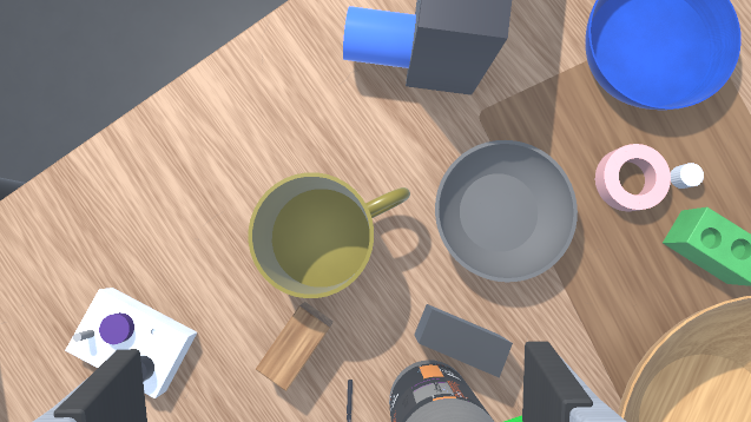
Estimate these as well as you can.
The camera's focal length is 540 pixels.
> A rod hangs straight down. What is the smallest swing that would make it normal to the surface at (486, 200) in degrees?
0 deg
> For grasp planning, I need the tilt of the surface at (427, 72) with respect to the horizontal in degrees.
90 deg
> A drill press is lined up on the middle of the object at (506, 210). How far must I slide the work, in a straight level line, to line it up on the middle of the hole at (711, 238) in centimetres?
16.6 cm
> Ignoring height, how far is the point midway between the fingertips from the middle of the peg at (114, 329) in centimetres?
19.9 cm
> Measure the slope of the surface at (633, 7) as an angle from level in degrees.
0 deg
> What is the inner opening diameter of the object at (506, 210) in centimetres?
11.0 cm
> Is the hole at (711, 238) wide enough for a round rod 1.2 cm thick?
yep
